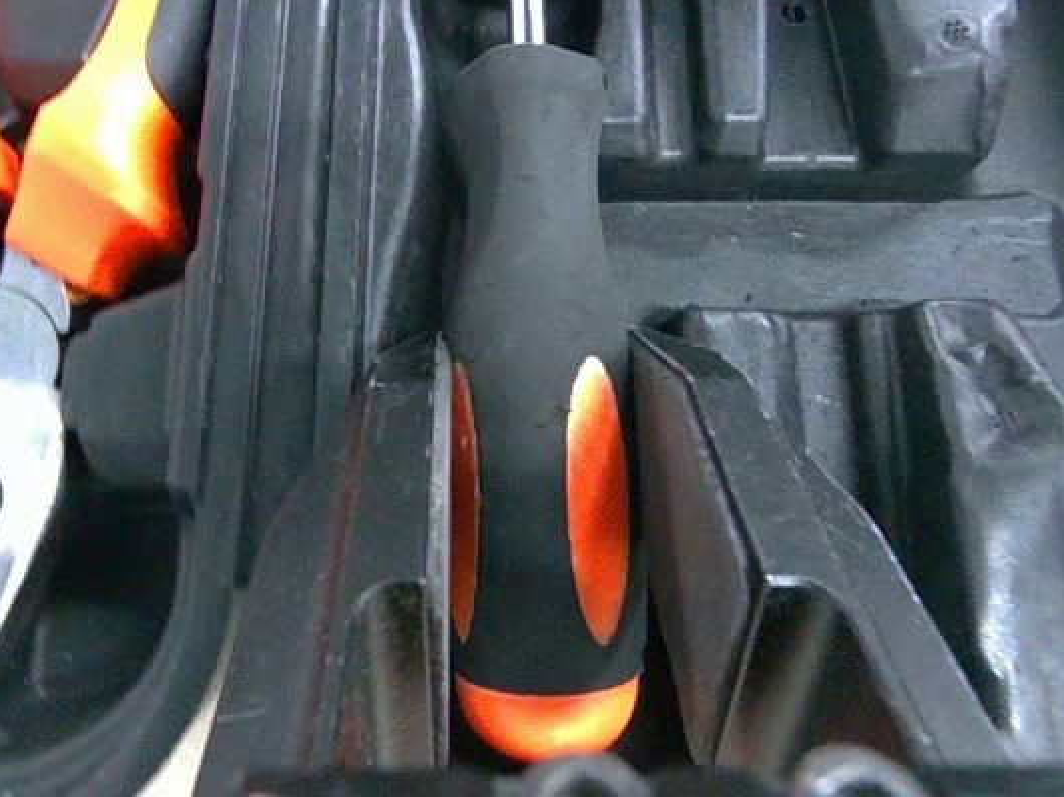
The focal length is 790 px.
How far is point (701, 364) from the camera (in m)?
0.081
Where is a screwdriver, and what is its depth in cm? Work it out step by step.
Pixel: (547, 557)
Endpoints: (452, 298), (618, 295)
Span in pixels = sqrt((618 - 452)^2 + (298 - 295)^2) = 166 px
True span: about 1.8 cm
Distance from the camera = focal length * true span / span in pixels = 790 * 1.8 / 166 = 8.6 cm
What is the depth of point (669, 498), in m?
0.075
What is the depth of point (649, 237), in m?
0.113
